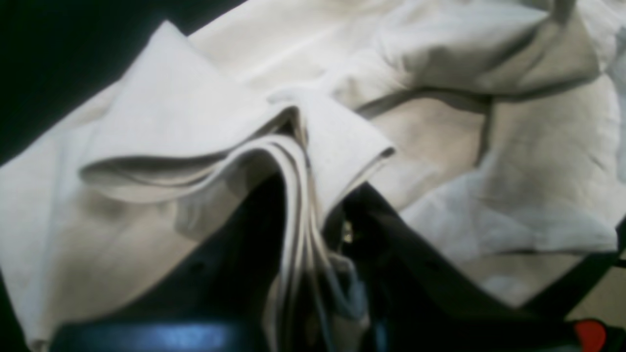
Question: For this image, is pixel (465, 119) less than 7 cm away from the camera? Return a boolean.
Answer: False

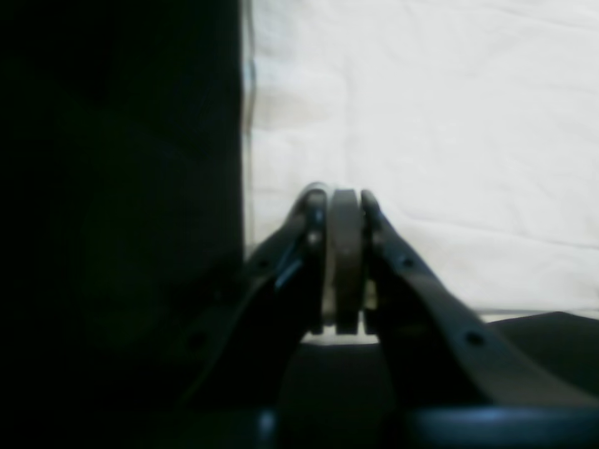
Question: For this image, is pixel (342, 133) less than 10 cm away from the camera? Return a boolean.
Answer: False

